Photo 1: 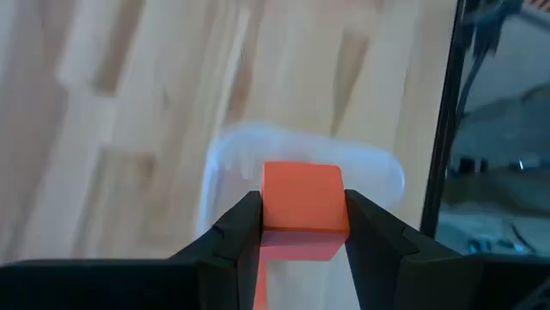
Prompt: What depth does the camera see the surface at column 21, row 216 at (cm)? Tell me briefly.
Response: Close to 20.5 cm.

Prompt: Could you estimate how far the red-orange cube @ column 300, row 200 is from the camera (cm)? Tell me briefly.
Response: 9.7 cm, roughly.

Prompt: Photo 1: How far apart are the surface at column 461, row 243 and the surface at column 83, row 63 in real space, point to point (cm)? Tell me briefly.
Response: Straight line: 41.6 cm.

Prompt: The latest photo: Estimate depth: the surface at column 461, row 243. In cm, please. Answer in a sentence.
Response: It's roughly 31.6 cm from the lens.

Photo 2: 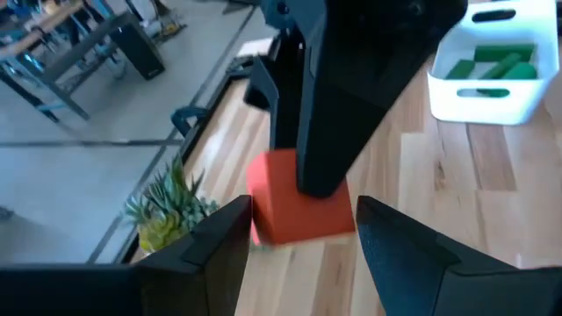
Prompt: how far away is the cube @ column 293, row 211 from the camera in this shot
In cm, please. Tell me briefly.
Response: Close to 9.6 cm.

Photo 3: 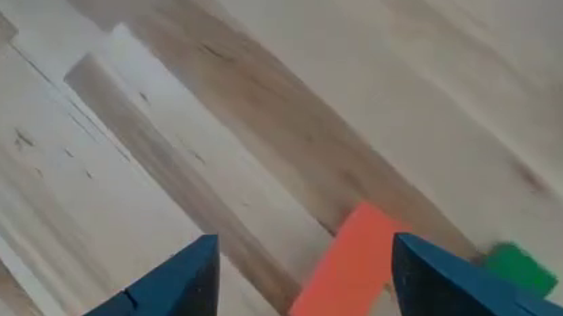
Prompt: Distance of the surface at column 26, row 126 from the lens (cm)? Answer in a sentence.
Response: Its depth is about 23.5 cm.

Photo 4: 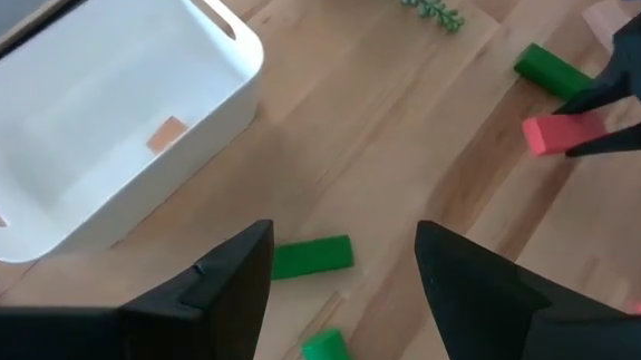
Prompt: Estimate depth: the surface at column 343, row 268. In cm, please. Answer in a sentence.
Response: The camera is 27.2 cm from the surface at column 343, row 268.

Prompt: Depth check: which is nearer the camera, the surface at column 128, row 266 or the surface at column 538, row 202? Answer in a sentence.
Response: I'd say the surface at column 128, row 266.

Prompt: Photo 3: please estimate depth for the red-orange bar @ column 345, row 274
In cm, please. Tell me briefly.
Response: Looks like 19.5 cm.

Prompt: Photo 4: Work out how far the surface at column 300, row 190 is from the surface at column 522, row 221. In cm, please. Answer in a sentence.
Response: The distance is about 18.8 cm.

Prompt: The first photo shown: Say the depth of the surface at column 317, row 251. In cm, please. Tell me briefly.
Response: Roughly 10.1 cm from the viewpoint.

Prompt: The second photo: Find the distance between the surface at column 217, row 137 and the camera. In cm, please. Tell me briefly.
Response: Estimated at 61.0 cm.

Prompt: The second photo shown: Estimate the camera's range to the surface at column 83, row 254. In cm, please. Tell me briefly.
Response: Around 184.2 cm.

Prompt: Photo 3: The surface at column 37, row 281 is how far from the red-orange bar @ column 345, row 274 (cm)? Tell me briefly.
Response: 15.7 cm

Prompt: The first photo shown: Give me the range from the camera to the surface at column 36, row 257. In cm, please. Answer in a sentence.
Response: It's about 20.6 cm away.

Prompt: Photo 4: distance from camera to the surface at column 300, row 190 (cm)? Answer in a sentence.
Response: I'd estimate 29.3 cm.

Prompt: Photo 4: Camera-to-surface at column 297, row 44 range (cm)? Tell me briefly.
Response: About 32.4 cm from the camera.

